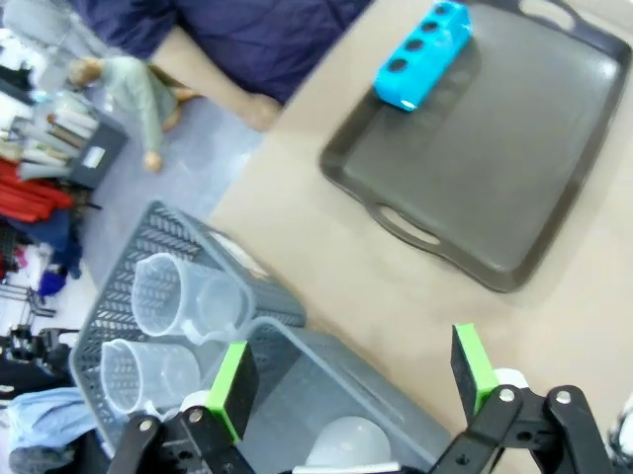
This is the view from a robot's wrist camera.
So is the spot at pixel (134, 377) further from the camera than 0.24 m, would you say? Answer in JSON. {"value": true}
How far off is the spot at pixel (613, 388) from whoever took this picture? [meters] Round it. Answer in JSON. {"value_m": 0.26}
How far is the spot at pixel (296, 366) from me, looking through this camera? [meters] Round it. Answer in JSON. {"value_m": 0.41}
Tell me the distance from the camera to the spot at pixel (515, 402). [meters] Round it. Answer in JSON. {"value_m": 0.08}
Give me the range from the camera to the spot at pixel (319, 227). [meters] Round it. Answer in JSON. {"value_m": 0.45}
